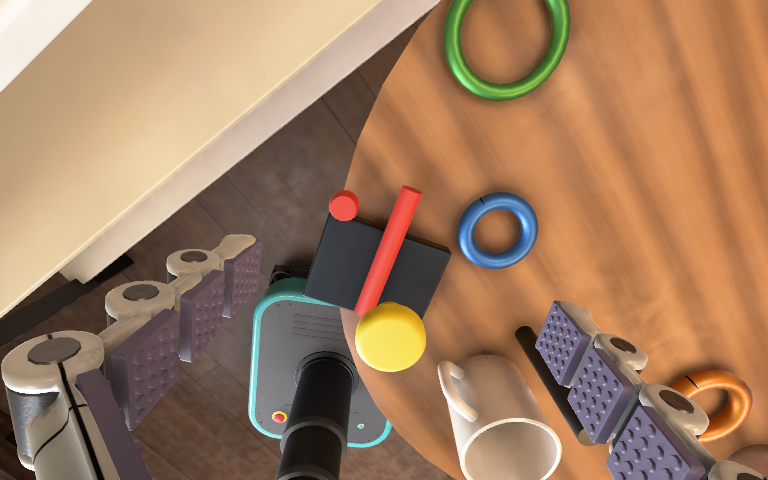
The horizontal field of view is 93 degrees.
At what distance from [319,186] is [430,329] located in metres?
0.869

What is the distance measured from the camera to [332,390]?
98.3cm

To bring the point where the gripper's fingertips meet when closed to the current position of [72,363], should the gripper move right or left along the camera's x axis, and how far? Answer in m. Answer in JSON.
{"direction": "left", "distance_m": 0.067}

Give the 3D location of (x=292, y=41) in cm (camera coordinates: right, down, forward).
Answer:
(-12.4, -26.9, 49.6)

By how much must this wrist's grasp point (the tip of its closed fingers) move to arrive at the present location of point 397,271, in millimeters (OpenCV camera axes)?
(5, 8, 196)

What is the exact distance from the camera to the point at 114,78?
0.507 meters

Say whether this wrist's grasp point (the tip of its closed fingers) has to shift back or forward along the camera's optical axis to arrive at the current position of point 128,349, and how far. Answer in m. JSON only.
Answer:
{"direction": "back", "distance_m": 0.071}

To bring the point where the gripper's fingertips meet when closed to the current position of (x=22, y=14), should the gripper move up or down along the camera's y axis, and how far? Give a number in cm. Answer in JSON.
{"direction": "up", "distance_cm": 10.8}

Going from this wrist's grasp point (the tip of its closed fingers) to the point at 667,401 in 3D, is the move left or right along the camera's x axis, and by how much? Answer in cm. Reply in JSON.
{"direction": "right", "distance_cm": 6.6}

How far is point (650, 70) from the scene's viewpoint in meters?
0.306

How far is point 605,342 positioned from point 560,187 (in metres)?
0.251

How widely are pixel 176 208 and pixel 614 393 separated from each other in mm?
1079

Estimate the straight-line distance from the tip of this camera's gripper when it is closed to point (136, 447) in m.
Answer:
0.102

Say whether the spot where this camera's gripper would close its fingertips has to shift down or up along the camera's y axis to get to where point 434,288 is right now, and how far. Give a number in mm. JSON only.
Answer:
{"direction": "down", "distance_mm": 25}

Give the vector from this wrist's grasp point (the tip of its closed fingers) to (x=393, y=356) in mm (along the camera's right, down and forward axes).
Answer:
(-3, 37, 36)

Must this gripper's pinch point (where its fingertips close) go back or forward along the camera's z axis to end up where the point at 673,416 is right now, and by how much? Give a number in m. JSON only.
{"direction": "back", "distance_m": 0.057}

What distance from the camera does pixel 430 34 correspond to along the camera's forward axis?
0.296m

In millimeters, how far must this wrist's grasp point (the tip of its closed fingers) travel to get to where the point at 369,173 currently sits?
202

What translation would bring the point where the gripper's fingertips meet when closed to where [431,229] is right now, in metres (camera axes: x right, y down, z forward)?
(0.038, -0.032, 0.202)

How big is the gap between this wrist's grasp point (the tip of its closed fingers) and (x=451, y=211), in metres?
0.210
